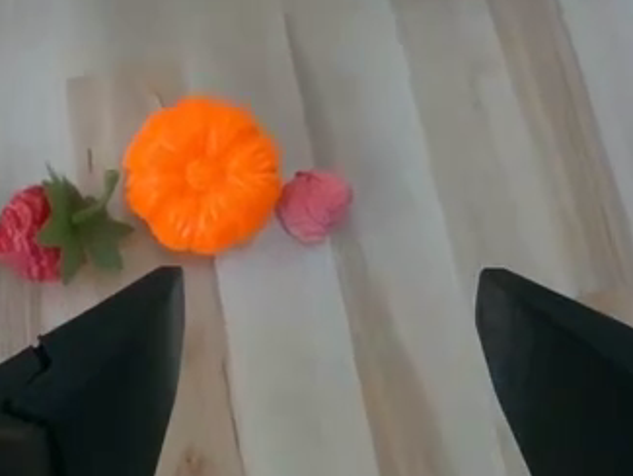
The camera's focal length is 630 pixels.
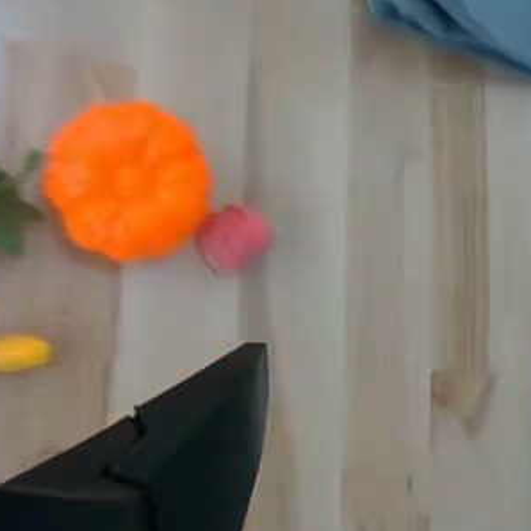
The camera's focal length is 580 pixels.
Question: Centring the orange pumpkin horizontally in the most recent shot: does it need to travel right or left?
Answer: right

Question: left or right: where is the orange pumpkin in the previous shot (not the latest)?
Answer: left

